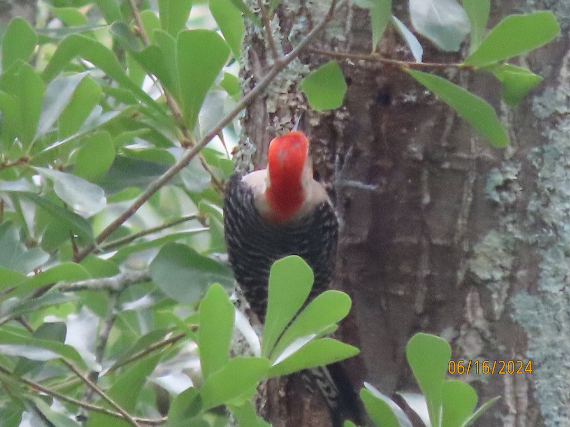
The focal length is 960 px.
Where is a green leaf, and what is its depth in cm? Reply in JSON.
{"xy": [97, 59], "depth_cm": 49.9}
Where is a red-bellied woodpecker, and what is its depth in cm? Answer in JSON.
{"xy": [279, 219], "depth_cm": 60.8}
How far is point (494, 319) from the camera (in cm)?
50.7
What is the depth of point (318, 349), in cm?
39.5
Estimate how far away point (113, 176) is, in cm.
51.7
